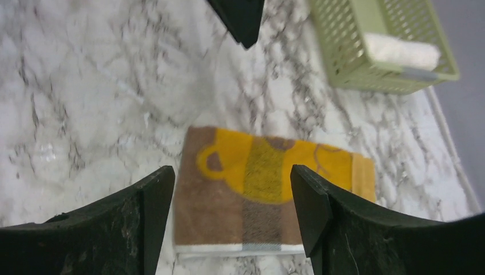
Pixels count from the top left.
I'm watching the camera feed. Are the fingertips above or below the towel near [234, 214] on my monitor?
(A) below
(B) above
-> (B)
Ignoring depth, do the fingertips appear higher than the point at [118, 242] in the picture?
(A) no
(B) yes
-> (B)
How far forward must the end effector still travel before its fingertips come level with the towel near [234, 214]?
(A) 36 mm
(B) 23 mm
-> (B)
